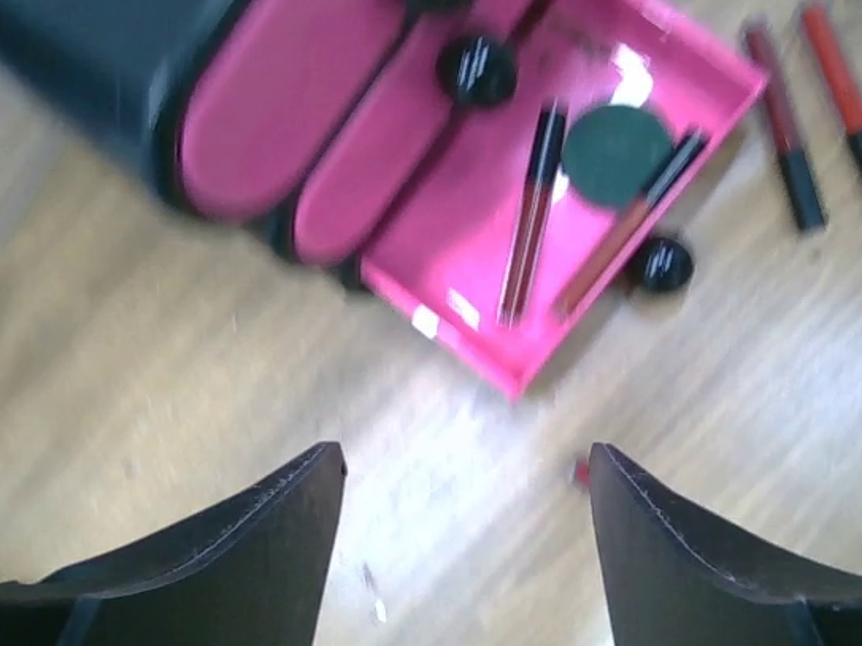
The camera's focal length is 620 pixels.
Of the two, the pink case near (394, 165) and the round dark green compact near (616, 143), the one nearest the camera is the pink case.
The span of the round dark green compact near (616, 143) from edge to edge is 0.042 metres.
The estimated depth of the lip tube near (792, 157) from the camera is 0.279 metres.
